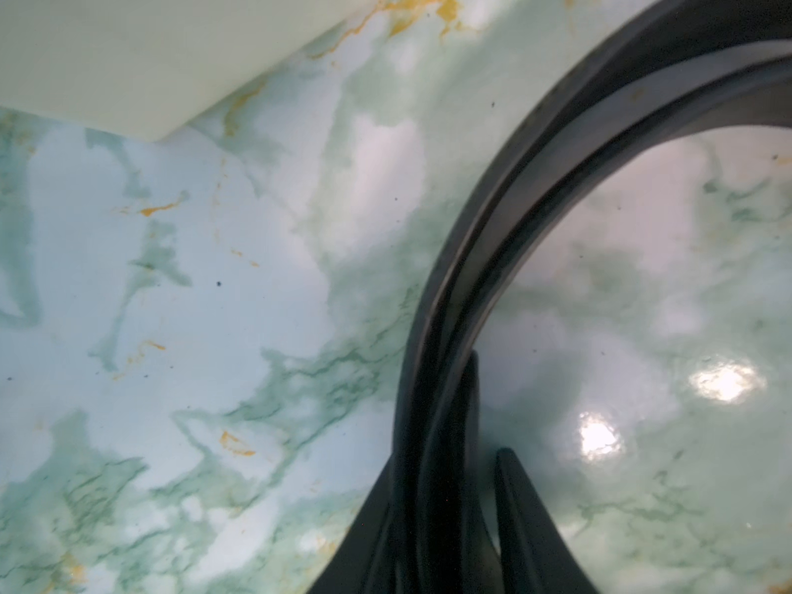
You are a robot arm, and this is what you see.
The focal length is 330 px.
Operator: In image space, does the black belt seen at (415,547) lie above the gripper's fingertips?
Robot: no
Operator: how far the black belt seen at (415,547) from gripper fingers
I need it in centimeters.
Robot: 2.1 centimeters
